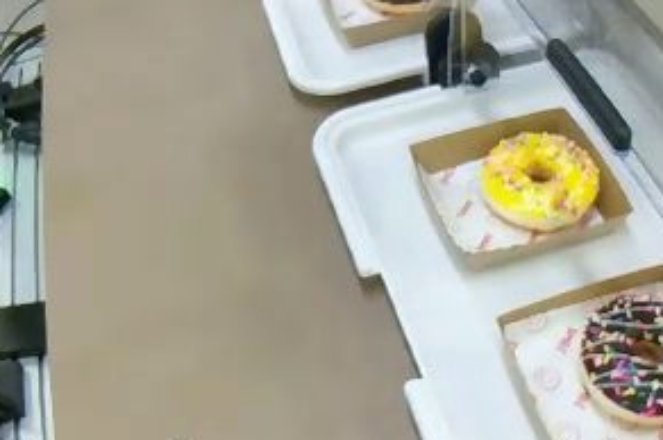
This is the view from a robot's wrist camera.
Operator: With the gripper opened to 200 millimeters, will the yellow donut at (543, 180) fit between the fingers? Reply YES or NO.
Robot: YES.
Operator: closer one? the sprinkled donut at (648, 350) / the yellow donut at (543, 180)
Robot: The sprinkled donut.
